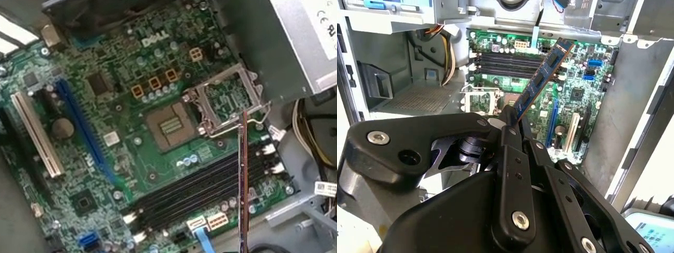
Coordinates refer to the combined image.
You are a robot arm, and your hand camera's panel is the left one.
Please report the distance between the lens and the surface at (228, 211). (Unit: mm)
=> 375
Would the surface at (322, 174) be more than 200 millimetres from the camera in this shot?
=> Yes.
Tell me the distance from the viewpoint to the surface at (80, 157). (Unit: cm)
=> 38.5
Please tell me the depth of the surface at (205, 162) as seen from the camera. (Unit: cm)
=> 37.9
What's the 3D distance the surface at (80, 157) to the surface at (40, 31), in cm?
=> 12.1
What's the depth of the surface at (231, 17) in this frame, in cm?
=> 35.8
